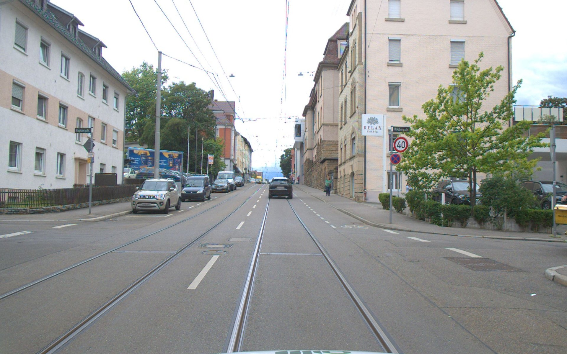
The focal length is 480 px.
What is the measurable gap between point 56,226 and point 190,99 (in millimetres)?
57402

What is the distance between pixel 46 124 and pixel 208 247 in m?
20.0

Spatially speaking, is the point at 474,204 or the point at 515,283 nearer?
the point at 515,283

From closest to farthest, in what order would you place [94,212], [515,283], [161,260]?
[515,283]
[161,260]
[94,212]

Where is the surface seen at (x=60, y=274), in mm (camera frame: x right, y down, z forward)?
(-3693, 1545, 7721)

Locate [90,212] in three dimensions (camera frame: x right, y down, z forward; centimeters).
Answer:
(-843, 156, 2033)

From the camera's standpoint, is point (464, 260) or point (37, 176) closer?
point (464, 260)

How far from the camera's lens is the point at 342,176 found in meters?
42.5

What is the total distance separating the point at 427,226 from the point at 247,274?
1116 centimetres

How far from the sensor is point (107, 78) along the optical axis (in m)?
36.3

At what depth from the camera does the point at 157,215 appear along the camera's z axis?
21.3 m

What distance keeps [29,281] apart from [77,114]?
26.3 metres

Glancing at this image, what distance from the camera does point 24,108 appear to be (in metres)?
24.4

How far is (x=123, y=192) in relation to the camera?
91.5 ft

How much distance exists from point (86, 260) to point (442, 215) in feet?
44.7

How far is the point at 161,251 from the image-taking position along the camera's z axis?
33.1 ft

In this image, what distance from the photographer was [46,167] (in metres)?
26.7

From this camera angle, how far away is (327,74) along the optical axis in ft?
201

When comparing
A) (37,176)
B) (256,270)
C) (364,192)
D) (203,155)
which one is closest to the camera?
(256,270)

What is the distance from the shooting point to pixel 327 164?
5533cm

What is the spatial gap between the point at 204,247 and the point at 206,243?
708 millimetres

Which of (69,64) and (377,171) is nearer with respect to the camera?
(69,64)

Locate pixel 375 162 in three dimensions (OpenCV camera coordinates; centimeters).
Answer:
(640, -85, 3494)
